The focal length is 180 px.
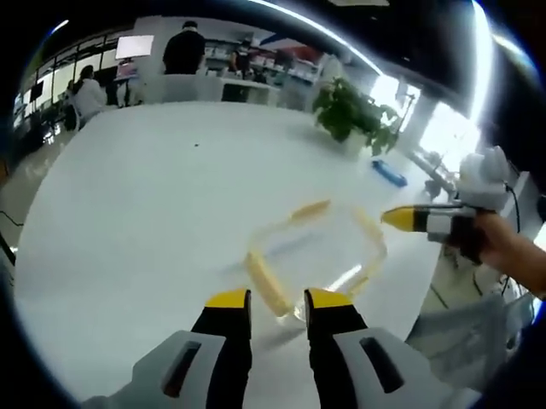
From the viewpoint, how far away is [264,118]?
769 millimetres

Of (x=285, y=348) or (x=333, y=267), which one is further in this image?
(x=333, y=267)

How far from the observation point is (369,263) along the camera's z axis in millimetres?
277

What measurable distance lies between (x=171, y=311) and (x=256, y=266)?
4.82 inches

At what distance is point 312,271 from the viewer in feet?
0.787

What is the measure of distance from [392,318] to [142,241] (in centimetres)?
38.7

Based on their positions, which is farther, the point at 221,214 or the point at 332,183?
the point at 332,183

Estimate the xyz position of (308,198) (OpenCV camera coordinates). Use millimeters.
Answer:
(62, -13, 370)

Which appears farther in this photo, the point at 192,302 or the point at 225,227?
the point at 225,227

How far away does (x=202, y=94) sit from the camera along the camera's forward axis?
793 millimetres

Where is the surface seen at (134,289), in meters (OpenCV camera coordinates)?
(-0.168, 0.098, 0.143)

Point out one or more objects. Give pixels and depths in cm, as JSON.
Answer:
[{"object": "container", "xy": [316, 256], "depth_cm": 26.3}, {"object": "smooth white table", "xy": [162, 212], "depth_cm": 23.9}]

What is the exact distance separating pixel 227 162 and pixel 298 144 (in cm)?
30.5

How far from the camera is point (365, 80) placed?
3.829 meters

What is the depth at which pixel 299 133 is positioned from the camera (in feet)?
2.369

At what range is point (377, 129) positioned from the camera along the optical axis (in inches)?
23.23

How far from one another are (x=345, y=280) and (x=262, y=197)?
0.667 feet

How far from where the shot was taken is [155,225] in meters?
0.218
